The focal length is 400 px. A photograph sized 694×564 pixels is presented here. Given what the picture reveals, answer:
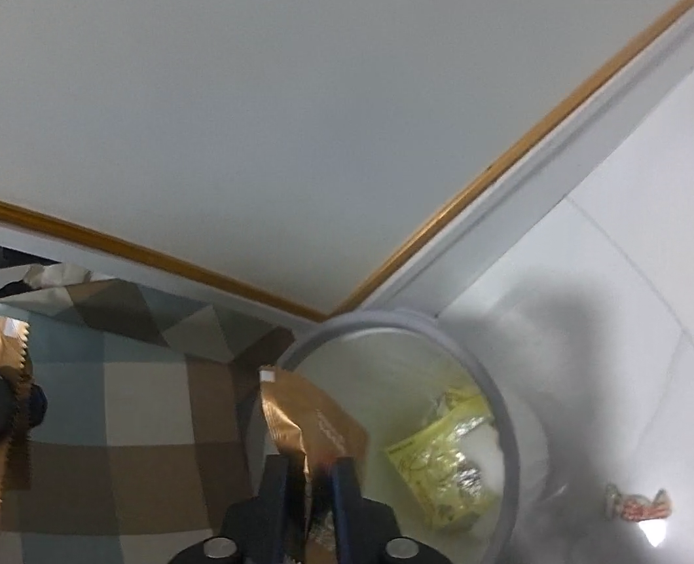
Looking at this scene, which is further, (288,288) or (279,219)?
(288,288)

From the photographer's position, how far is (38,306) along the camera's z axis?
0.832ft

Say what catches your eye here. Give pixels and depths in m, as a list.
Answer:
- candy wrapper (638, 502): 0.269 m
- crumpled gold wrapper (311, 426): 0.118 m

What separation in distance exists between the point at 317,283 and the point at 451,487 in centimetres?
23.7

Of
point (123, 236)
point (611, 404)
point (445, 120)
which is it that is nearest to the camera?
point (123, 236)

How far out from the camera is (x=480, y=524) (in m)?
0.310

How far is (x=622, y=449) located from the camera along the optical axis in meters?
0.302

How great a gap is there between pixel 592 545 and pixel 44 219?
20.85 inches

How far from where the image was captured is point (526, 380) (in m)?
0.389

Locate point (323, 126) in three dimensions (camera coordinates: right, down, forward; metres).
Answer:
(-0.013, -0.100, 0.245)

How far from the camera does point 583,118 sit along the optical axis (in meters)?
0.317

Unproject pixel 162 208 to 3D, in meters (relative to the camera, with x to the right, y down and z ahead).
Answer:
(-0.113, -0.050, 0.232)

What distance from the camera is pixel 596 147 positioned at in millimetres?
364

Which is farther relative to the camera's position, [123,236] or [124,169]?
[123,236]

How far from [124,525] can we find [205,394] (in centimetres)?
11.9

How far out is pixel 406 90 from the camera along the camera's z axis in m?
0.248

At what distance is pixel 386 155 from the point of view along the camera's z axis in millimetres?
282

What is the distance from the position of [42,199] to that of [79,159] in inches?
1.35
